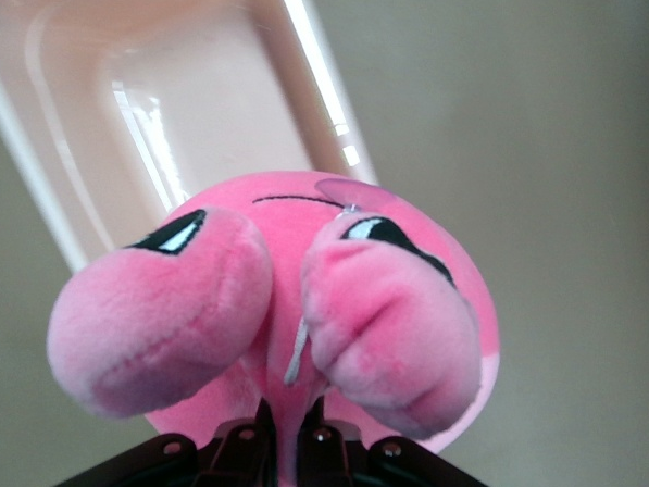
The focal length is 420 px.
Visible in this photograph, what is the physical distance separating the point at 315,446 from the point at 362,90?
1.273ft

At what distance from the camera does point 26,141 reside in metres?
0.331

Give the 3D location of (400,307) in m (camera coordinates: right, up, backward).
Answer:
(0.017, -0.014, -0.094)

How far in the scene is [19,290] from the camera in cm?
46.6

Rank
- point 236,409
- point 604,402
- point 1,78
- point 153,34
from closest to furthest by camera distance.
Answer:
point 236,409, point 1,78, point 153,34, point 604,402

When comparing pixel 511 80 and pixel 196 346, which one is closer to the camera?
pixel 196 346

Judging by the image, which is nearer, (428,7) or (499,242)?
(428,7)

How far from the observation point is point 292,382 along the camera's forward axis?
0.119 metres

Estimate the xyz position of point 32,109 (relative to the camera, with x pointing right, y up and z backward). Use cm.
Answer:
(-23.7, 10.9, -34.1)

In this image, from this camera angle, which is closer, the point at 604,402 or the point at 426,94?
the point at 426,94

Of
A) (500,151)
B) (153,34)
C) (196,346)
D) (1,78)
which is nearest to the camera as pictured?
(196,346)

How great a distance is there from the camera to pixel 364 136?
0.441 m

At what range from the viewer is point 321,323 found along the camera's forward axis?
96 mm

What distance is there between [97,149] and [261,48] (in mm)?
189

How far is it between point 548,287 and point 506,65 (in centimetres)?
24.6

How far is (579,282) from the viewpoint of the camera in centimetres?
47.4

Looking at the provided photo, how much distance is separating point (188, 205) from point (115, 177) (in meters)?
0.308

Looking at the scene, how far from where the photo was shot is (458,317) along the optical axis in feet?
0.315

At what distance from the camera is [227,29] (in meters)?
0.417

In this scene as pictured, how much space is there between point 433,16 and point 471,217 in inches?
8.24

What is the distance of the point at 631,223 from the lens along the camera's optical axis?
0.463 metres

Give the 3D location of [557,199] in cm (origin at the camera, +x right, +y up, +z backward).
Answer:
(25.4, 4.8, -45.7)

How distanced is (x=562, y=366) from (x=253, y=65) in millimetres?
485
